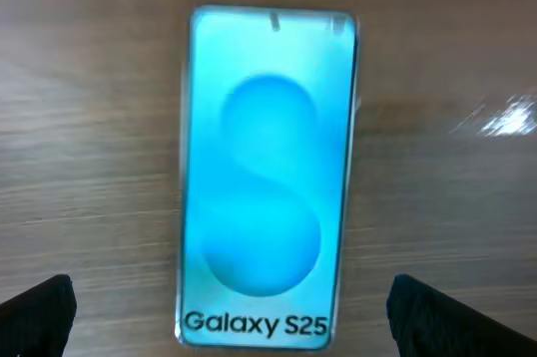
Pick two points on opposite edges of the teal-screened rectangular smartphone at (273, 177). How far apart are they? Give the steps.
Actual span ~ 7.2 cm
Opposite edges: (180, 174), (347, 181)
Apparent span = sqrt((347 - 180)**2 + (181 - 174)**2) = 167 px
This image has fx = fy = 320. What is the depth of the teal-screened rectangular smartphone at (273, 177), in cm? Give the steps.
Distance from the camera = focal length * actual span / apparent span = 320 * 7.2 / 167 = 13.8 cm
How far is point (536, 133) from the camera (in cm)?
14.8
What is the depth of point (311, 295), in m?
0.142
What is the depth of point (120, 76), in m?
0.138
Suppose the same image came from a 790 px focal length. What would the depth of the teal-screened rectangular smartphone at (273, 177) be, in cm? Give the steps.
Distance from the camera = focal length * actual span / apparent span = 790 * 7.2 / 167 = 34.1 cm
